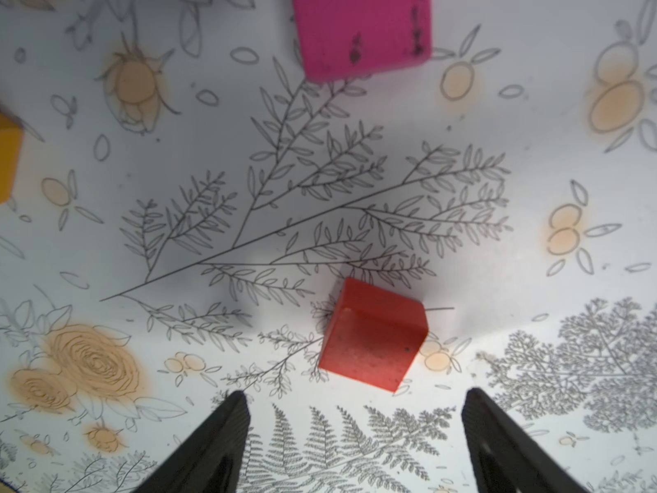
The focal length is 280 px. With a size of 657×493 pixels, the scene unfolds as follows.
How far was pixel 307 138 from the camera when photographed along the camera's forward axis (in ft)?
0.268

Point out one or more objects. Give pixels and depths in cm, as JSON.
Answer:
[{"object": "bench", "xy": [82, 263], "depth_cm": 11.3}]

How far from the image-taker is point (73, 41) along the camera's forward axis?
0.081 meters

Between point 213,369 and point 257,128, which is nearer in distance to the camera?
point 257,128

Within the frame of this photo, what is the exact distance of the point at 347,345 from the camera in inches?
3.67

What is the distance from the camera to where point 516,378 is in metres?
0.108

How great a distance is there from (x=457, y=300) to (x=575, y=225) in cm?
4.2

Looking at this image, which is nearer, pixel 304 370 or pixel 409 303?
pixel 409 303

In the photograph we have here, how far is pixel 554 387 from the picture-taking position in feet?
0.350

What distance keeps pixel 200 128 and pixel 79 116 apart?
0.120 ft

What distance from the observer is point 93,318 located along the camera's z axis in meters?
0.124

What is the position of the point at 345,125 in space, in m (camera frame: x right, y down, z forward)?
(0.005, -0.032, 0.079)

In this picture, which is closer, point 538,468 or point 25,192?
point 538,468

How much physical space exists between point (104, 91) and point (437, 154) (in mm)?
97

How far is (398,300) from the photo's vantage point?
96 mm

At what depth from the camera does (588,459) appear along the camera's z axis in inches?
4.79

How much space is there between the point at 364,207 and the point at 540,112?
0.054 m

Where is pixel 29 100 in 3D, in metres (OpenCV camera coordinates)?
(-0.087, -0.040, 0.090)
